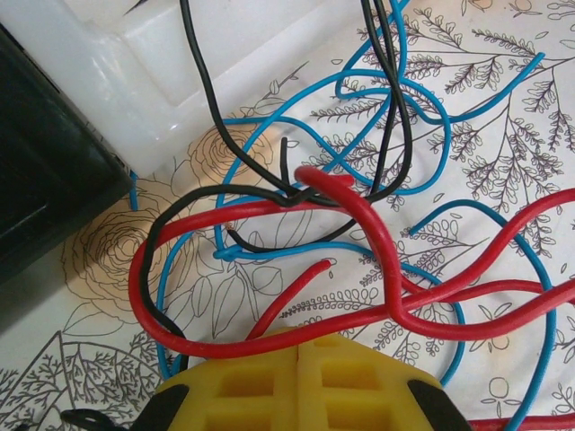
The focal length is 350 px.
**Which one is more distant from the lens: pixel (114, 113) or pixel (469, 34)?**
pixel (469, 34)

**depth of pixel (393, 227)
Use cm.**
11.0 centimetres

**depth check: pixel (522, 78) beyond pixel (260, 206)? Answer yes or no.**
yes

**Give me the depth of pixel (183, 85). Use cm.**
7.7 centimetres

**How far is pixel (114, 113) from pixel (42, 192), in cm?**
2.1 centimetres

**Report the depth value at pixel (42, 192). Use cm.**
6.7 centimetres

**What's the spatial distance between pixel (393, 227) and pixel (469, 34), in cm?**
8.6 centimetres

